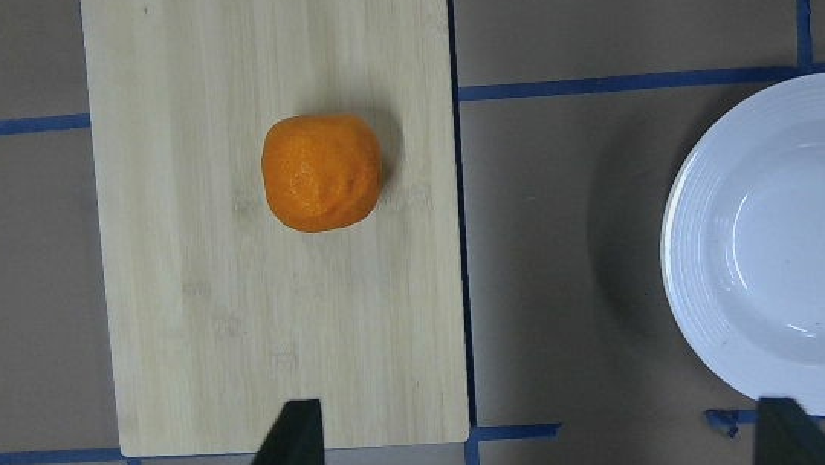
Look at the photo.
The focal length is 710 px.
Determine the axial distance between the fingertips and the plate seen at column 818, row 247. I need it in cm.
=> 32.4 centimeters or so.
Looking at this frame, should the TCP go left to align with the plate seen at column 818, row 247?
=> No
